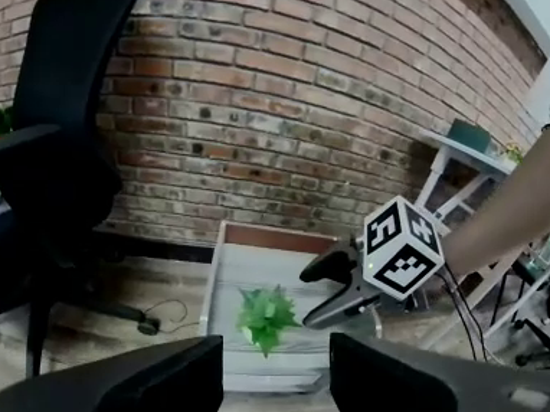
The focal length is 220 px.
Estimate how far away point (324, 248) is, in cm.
59.6
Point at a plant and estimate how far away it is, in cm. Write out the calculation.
Pixel: (268, 316)
Edge pixels: (242, 293), (283, 332)
Apparent size = sqrt((283 - 242)^2 + (332 - 293)^2) = 57 px
Actual size: about 8.9 cm
Depth = focal length * actual size / apparent size = 220 * 8.9 / 57 = 34.4 cm
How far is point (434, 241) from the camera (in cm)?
21.0
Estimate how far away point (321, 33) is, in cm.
51.4
